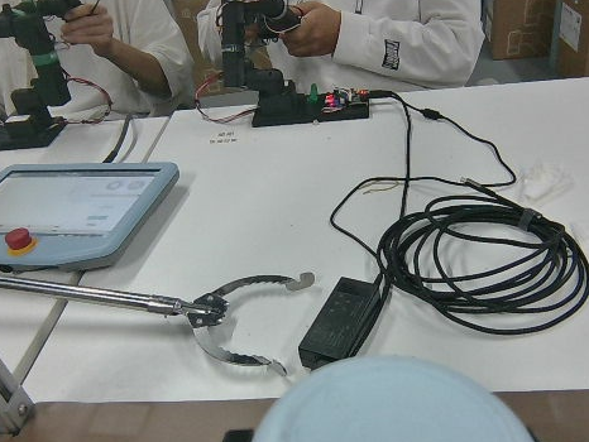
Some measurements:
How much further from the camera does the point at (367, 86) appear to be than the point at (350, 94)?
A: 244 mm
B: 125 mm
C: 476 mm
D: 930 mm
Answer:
A
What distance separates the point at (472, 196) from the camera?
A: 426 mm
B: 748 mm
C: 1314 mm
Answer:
B
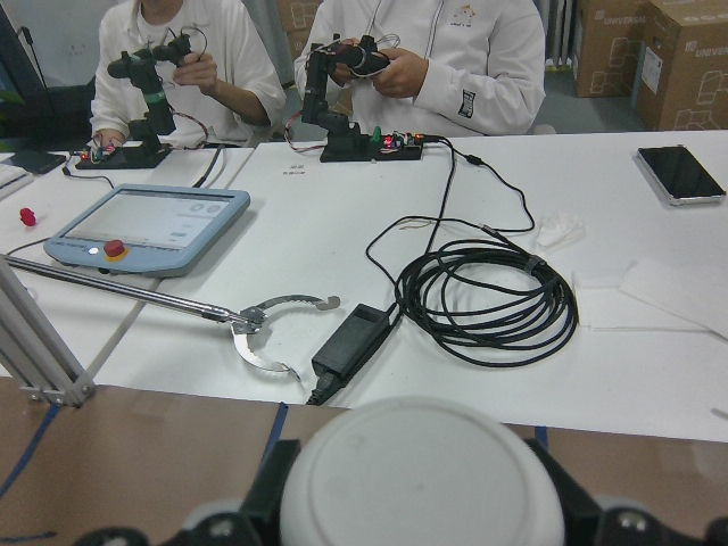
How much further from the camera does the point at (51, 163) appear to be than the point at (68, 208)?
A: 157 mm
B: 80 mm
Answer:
A
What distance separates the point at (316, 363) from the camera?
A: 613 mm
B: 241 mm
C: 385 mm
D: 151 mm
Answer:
A
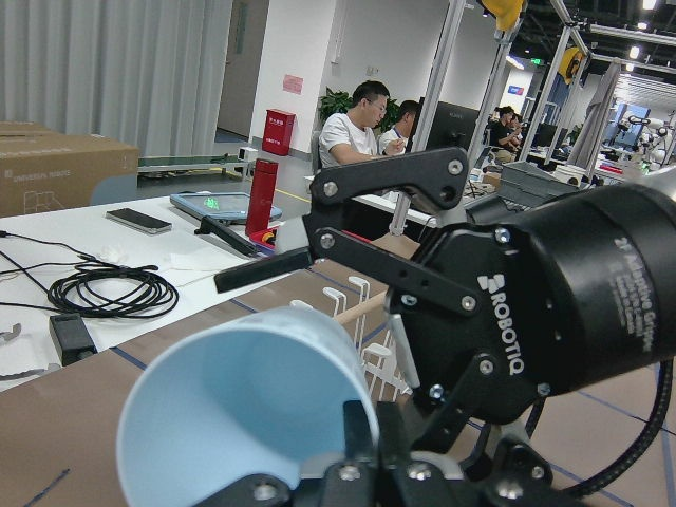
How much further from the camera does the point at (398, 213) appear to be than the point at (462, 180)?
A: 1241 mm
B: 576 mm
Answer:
A
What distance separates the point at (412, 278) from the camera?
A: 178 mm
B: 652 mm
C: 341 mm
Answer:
A
